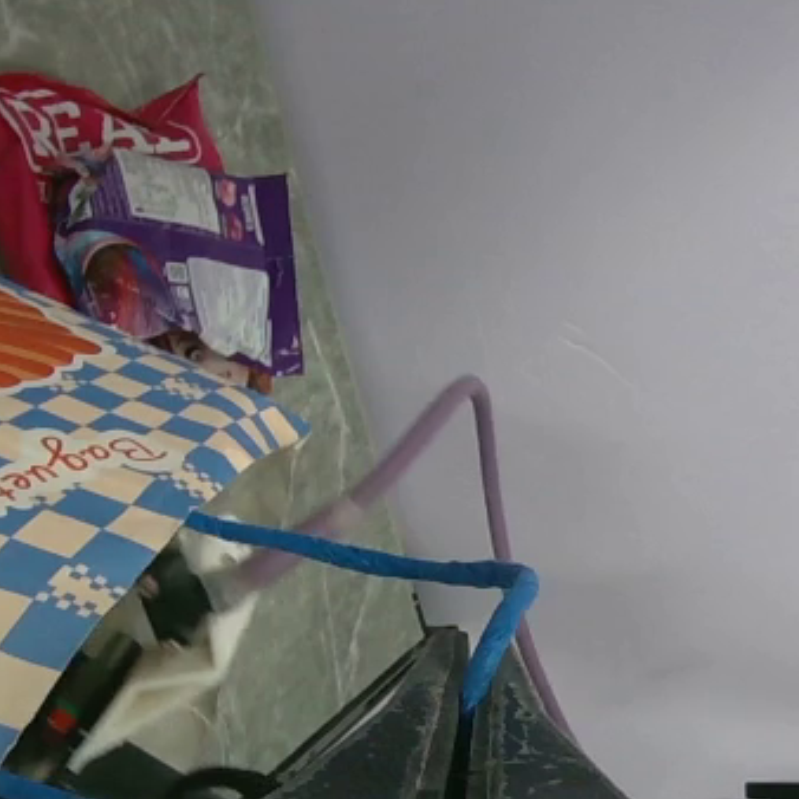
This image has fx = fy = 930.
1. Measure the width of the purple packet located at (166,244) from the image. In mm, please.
148 mm.
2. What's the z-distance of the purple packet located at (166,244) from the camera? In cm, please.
53.6 cm.
